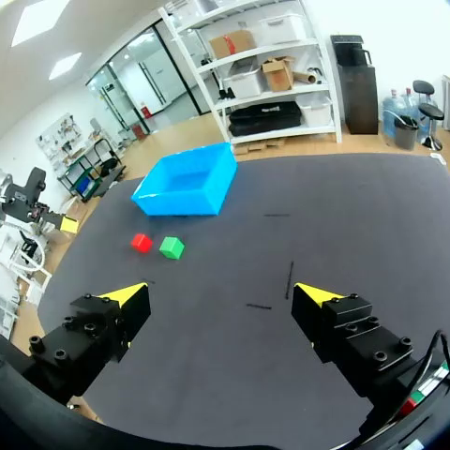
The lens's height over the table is 26.4 cm.
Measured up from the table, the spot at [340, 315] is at 18.2 cm.
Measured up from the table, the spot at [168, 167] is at 4.4 cm.
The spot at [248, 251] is 0.0 cm above the table.
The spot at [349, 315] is 17.9 cm above the table.
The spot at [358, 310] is 17.8 cm above the table.
